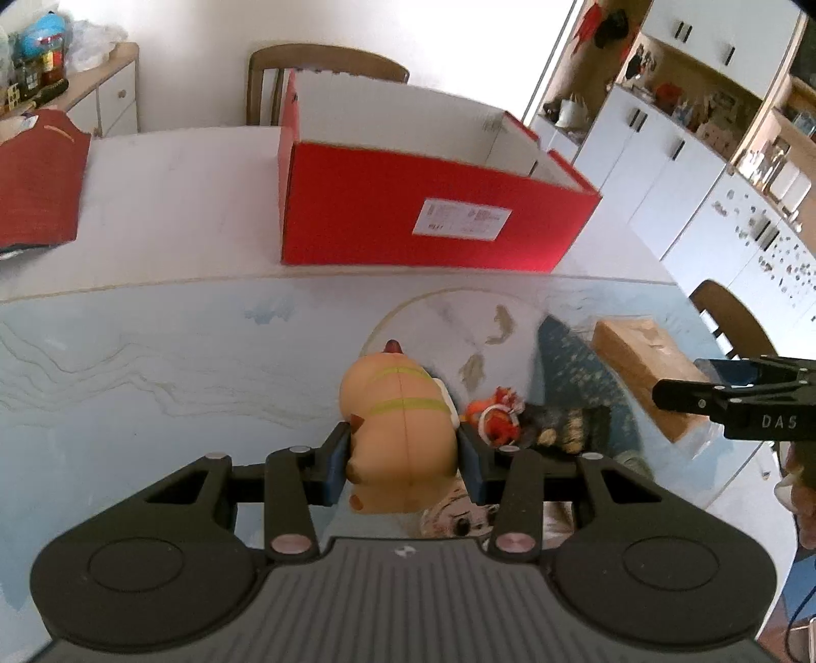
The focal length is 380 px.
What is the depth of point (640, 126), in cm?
173.6
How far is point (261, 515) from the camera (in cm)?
17.6
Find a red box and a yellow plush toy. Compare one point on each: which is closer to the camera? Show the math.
Red box: pixel (378, 162), depth ≈ 23.3 cm
Yellow plush toy: pixel (401, 468), depth ≈ 11.9 cm
Depths: 11.9 < 23.3
Closer: yellow plush toy
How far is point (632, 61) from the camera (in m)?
1.67
